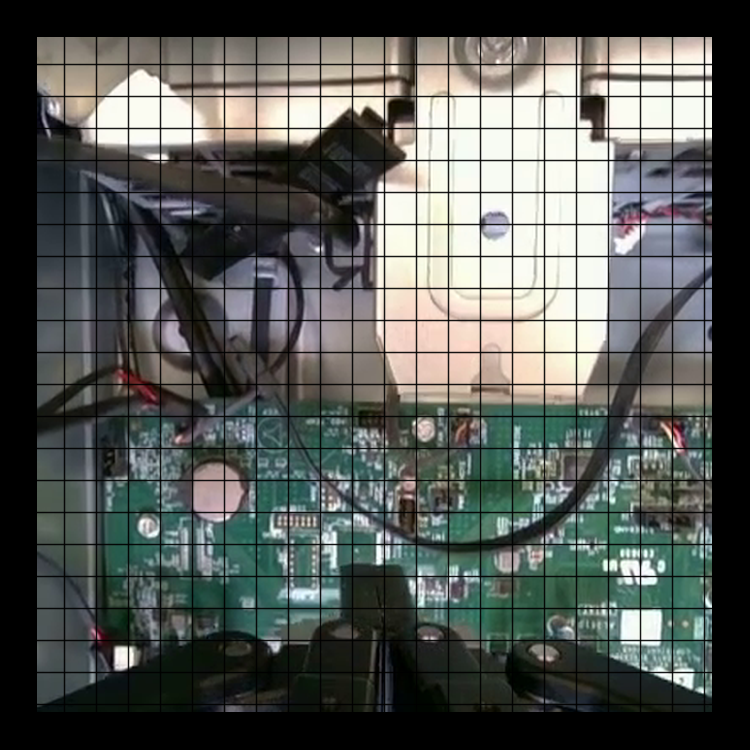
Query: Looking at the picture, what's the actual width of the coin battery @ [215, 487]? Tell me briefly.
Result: I'd say 22 mm.
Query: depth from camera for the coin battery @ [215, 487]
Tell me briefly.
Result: The coin battery @ [215, 487] sits about 228 mm away.
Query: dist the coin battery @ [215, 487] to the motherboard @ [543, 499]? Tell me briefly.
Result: 111 mm or so.
